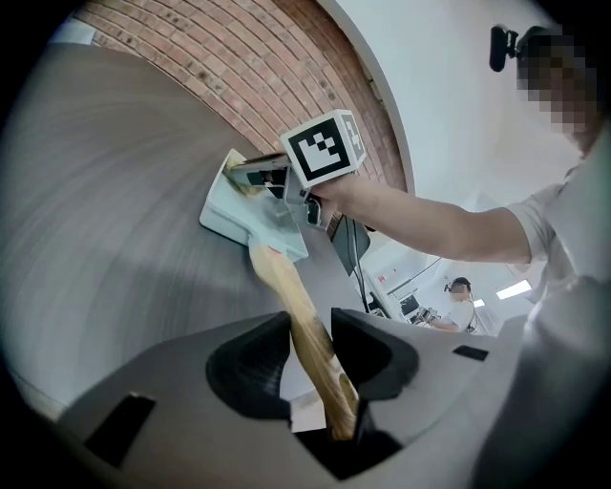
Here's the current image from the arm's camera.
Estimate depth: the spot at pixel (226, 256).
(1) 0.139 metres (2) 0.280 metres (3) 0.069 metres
(1)
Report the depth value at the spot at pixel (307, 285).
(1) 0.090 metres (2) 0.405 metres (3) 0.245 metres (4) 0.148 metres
(3)
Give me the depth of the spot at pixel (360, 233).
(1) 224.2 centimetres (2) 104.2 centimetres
(2)
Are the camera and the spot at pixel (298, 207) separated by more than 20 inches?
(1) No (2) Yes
(1)
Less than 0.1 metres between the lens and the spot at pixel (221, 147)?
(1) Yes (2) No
(2)
